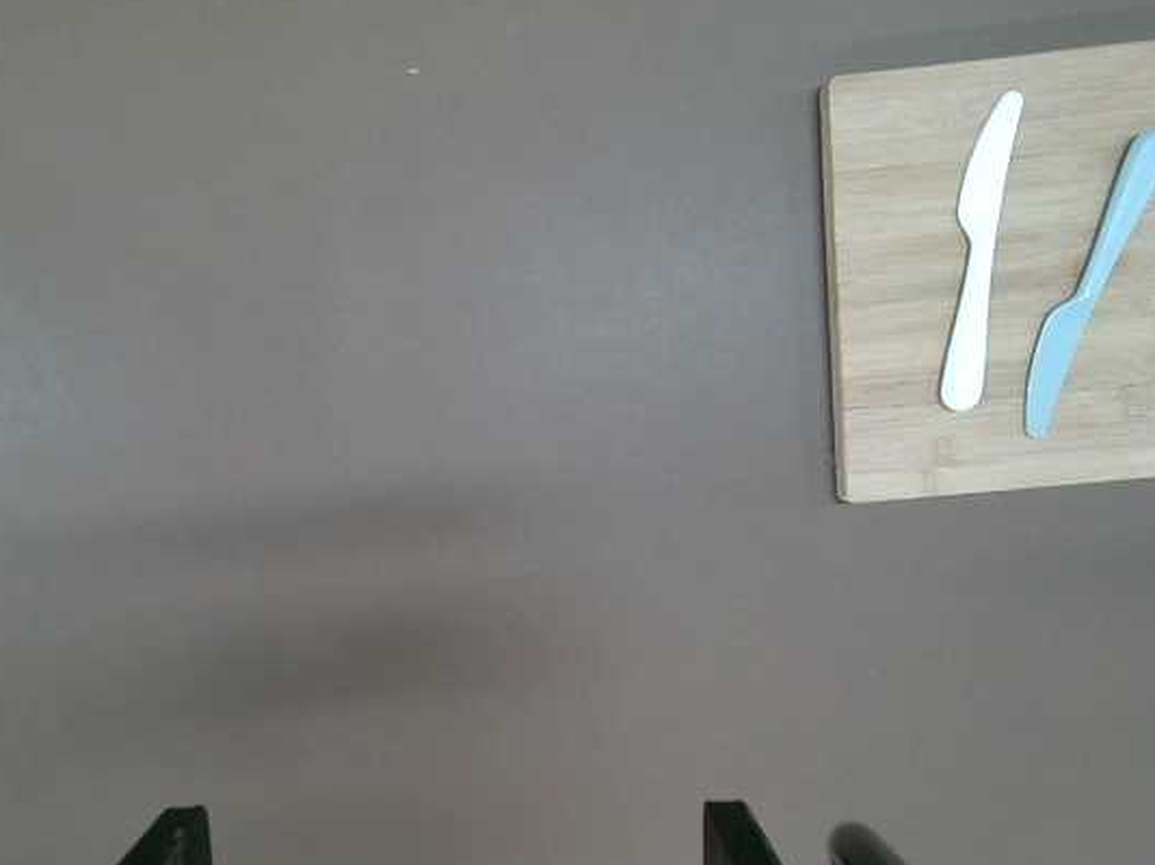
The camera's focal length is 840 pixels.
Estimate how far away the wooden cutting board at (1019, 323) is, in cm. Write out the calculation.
True span ~ 23.5 cm
Edges: (1007, 59), (1027, 484)
Apparent span = sqrt((1027 - 1007)**2 + (484 - 59)**2) = 425 px
Distance = focal length * true span / apparent span = 840 * 23.5 / 425 = 46.4 cm
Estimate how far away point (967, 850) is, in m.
0.533
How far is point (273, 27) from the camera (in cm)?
47.0
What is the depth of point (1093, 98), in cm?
45.3
